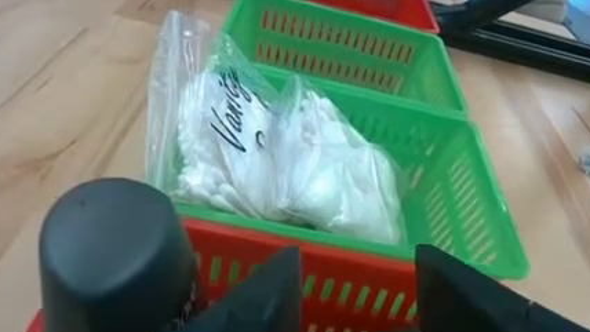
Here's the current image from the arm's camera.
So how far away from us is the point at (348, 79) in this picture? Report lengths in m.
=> approximately 0.357 meters
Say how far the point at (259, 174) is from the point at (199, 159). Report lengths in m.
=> approximately 0.026 meters
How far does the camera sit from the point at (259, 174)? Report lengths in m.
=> approximately 0.183 meters
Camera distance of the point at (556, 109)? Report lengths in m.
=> approximately 0.424 meters
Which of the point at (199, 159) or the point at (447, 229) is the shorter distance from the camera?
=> the point at (199, 159)
